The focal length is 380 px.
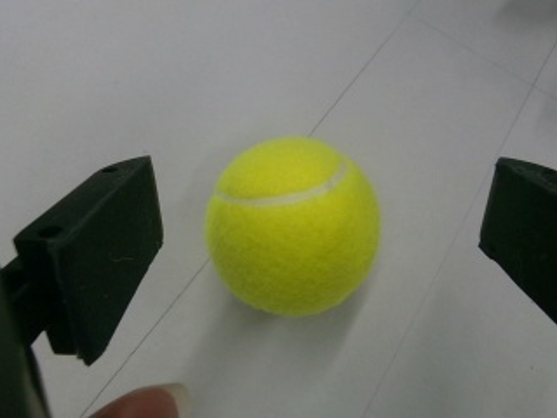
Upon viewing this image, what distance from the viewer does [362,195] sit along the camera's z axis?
0.422ft

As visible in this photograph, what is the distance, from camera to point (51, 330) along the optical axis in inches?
2.73

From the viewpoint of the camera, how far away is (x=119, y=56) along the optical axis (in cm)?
21.3

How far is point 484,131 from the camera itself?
21.6cm

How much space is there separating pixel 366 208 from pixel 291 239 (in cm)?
3.0

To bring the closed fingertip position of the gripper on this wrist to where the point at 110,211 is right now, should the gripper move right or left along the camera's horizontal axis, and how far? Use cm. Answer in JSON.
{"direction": "left", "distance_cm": 4.4}

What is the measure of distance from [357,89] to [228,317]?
146 mm

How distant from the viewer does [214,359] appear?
15.7cm

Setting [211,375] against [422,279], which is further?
[422,279]

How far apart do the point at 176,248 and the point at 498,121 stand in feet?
0.647

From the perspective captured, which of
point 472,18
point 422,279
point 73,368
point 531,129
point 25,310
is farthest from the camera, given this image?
point 472,18

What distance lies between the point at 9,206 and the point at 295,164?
0.450 feet

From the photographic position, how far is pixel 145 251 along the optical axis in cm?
9.1

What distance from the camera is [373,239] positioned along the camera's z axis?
13.1cm

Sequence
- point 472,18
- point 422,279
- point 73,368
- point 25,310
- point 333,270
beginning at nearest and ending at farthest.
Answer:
point 25,310, point 333,270, point 73,368, point 422,279, point 472,18

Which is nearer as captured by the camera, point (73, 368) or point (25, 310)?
point (25, 310)

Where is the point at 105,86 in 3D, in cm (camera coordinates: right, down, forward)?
(-9.1, -6.5, 20.4)

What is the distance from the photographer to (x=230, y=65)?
217 millimetres

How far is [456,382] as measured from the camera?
0.161 metres

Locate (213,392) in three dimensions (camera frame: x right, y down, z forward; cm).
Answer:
(-2.6, 7.4, 15.2)

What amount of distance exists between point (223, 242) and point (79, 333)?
6.0 cm

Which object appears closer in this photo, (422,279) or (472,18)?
(422,279)

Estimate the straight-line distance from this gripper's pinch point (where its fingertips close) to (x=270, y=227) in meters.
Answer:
0.019

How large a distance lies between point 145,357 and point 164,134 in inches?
4.18

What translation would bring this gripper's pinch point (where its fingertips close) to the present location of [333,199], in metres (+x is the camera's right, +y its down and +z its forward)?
(0.007, 0.002, 0.012)

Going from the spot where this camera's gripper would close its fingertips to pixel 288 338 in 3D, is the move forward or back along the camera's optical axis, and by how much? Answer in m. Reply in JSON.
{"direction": "forward", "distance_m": 0.055}

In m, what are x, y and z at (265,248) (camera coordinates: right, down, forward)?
(-0.004, 0.012, 0.118)
